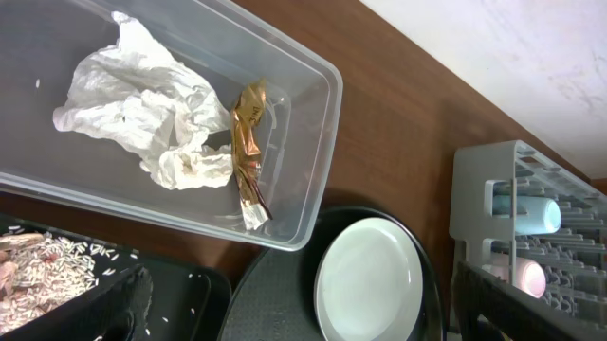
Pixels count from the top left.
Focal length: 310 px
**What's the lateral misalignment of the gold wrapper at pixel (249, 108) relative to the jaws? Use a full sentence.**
Measured left/right from the fingertips, the gold wrapper at pixel (249, 108) sits 58 mm left.

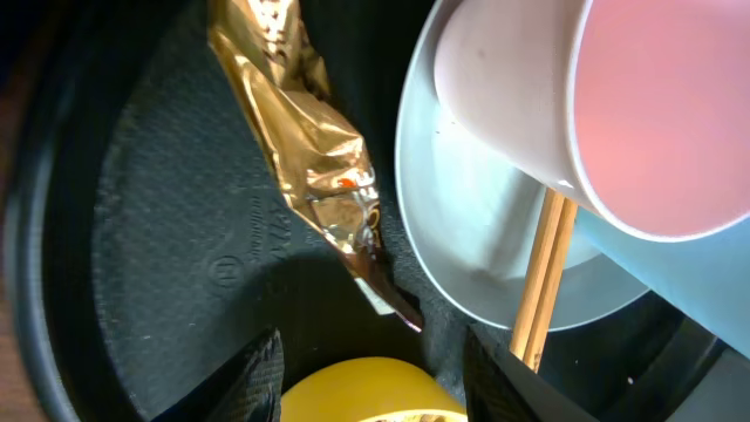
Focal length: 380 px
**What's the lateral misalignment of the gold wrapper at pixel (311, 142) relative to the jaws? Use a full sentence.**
Measured left/right from the fingertips, the gold wrapper at pixel (311, 142) sits 20 mm left.

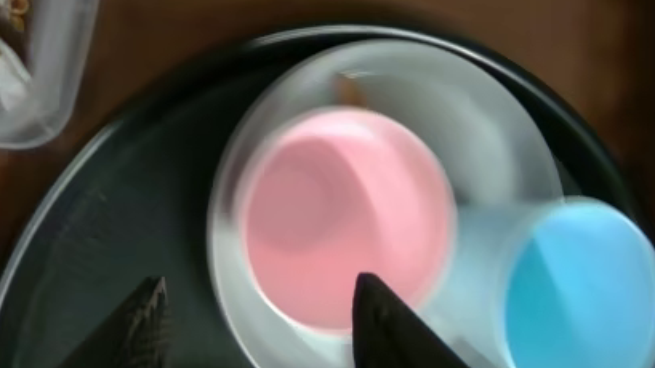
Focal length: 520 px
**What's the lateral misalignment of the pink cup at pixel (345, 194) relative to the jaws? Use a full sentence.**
Measured left/right from the fingertips, the pink cup at pixel (345, 194) sits 40 mm right.

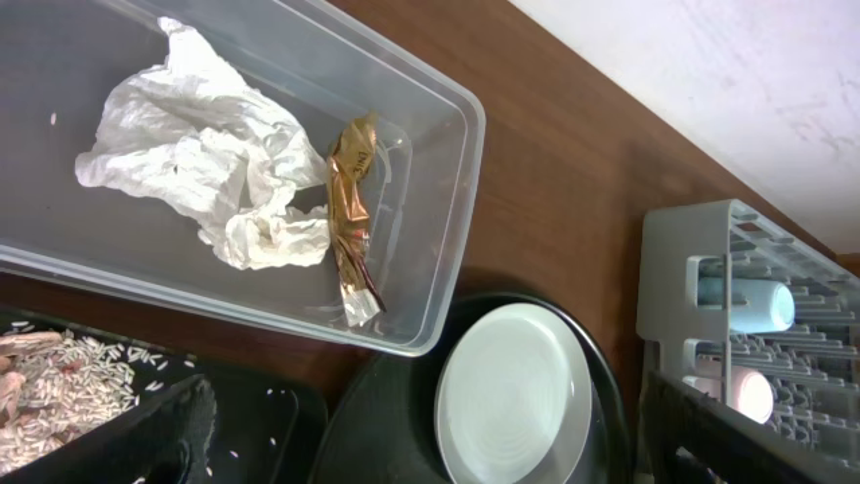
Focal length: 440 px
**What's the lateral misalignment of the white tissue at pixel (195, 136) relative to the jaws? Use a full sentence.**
Measured left/right from the fingertips, the white tissue at pixel (195, 136) sits 142 mm left.

